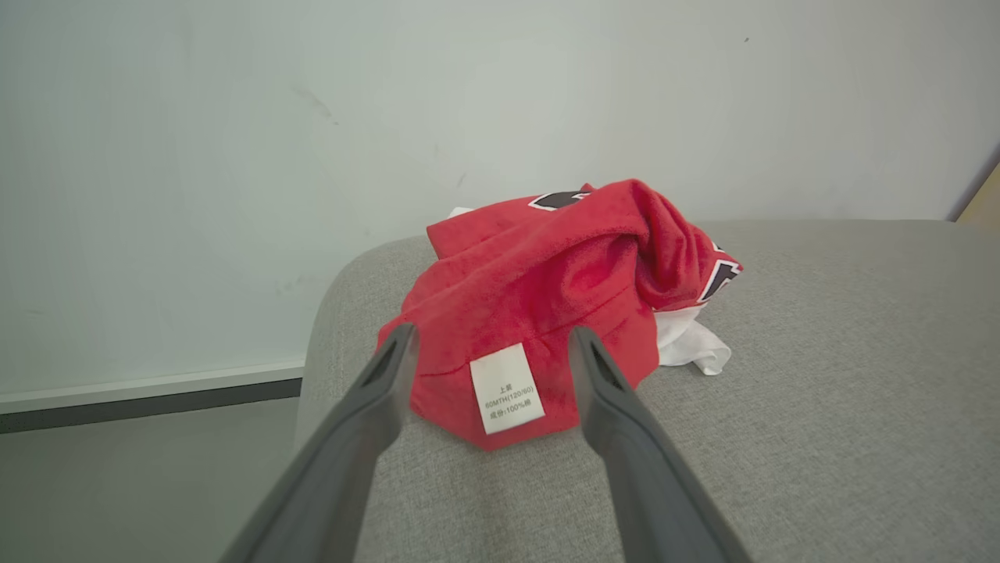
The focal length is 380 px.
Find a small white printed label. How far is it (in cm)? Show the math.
Position in the image: (508, 399)
Endpoints: (493, 353), (515, 425)
Apparent span = √((515 − 493)² + (425 − 353)²) = 75 px
Actual span ≈ 3.1 cm
Distance = focal length × actual span / apparent span = 380 × 3.1 / 75 = 15.7 cm
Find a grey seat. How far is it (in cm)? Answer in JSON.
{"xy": [838, 435], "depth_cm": 18.5}
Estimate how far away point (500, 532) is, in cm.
15.3
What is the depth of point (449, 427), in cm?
17.9
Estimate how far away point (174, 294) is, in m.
0.470
